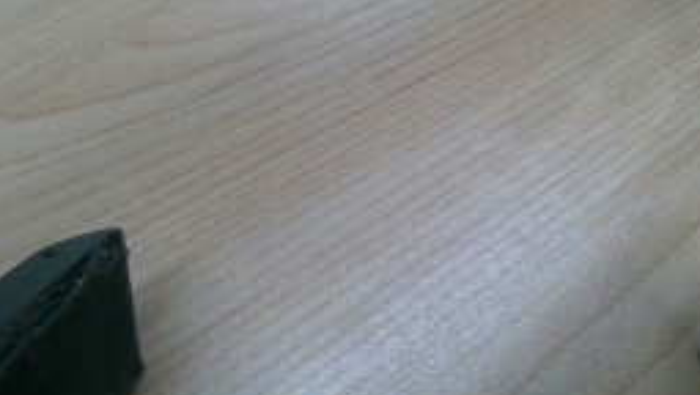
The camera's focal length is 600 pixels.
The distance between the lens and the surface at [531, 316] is 4.2 inches.
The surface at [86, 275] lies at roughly 2.9 inches from the camera.
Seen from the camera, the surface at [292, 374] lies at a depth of 3.9 inches.
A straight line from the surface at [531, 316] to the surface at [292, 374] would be 1.7 inches long.
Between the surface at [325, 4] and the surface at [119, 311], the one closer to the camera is the surface at [119, 311].
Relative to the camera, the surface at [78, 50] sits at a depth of 5.2 inches.
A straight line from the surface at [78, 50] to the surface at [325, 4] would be 2.2 inches long.
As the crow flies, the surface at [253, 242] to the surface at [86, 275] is 1.6 inches.
